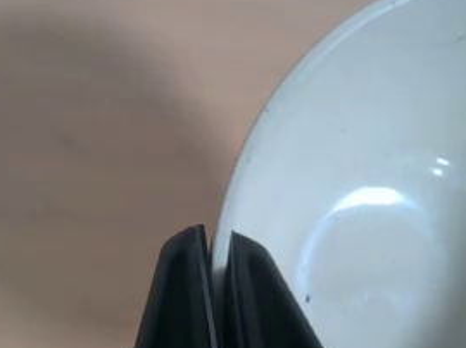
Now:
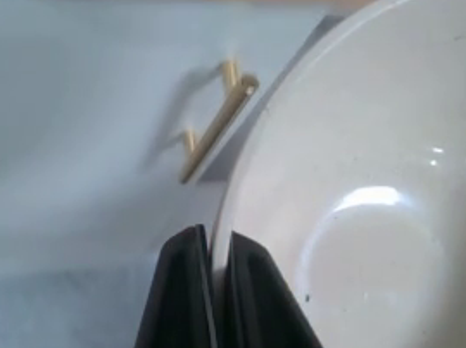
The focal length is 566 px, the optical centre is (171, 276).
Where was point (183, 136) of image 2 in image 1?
out of view
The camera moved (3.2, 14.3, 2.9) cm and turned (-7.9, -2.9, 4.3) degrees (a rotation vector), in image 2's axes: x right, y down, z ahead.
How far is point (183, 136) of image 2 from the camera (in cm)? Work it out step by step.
Same point in image 1: out of view, so can't triangulate
Depth: about 36.6 cm
